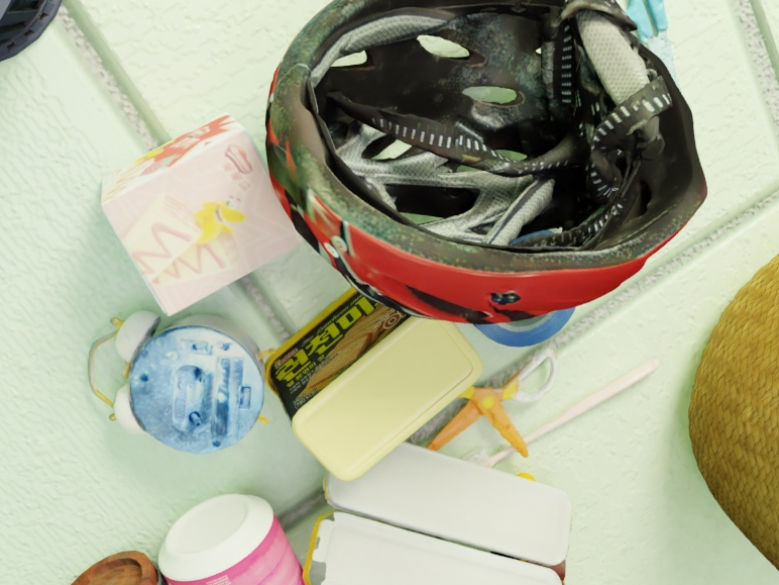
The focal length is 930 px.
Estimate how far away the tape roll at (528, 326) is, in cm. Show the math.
Opposite edges: (554, 228), (492, 341)
Real span ≈ 9.5 cm
Span in pixels = √((554 − 492)² + (341 − 228)²) = 129 px
Depth = focal length × real span / span in pixels = 930 × 9.5 / 129 = 68.5 cm
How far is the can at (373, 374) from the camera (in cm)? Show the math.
Opposite edges: (302, 444), (453, 323)
Real span ≈ 13.2 cm
Span in pixels = √((453 − 302)² + (444 − 323)²) = 193 px
Depth = focal length × real span / span in pixels = 930 × 13.2 / 193 = 63.6 cm
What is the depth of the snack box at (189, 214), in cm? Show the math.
Opposite edges: (125, 249), (267, 170)
Real span ≈ 10.0 cm
Span in pixels = √((267 − 125)² + (249 − 170)²) = 162 px
Depth = focal length × real span / span in pixels = 930 × 10.0 / 162 = 57.4 cm
